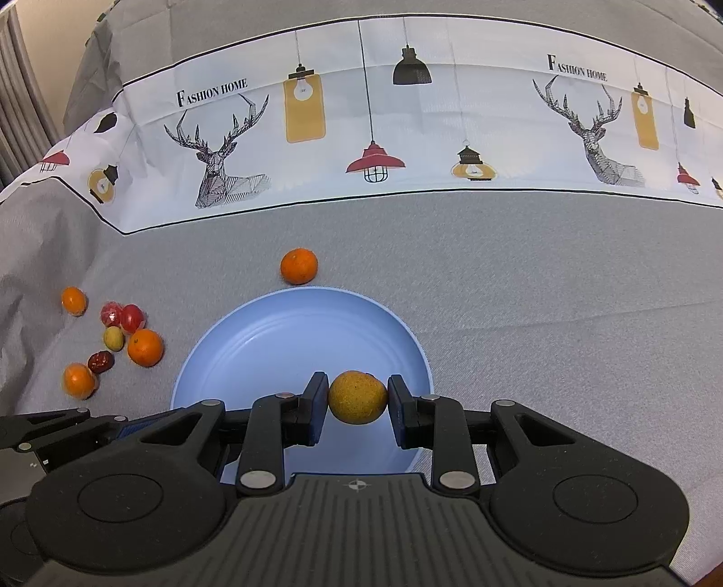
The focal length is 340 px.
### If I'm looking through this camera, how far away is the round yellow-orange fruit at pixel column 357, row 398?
It's 12.2 centimeters away.

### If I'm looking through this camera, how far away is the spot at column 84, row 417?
It's 13.5 centimeters away.

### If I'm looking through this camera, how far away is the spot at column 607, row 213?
It's 35.3 centimeters away.

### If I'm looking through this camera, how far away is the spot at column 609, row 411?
It's 20.5 centimeters away.

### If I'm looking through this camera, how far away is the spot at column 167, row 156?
It's 48.9 centimeters away.

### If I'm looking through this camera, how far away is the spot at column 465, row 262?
It's 32.5 centimeters away.

